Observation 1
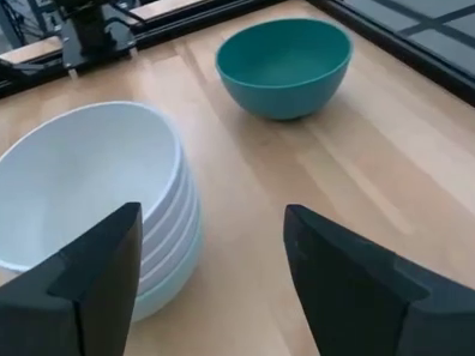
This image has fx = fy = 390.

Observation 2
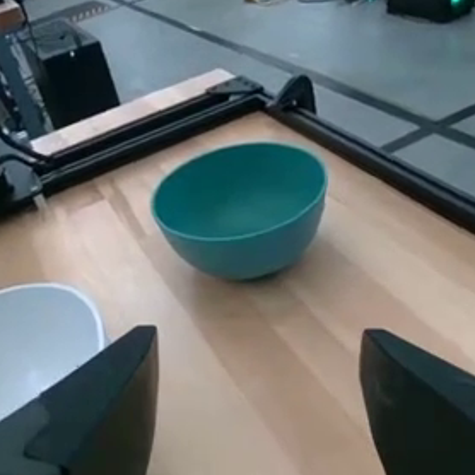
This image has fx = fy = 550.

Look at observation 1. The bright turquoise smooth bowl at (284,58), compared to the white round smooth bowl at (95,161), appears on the right side in the image.
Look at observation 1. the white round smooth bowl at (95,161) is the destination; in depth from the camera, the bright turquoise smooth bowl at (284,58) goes closer
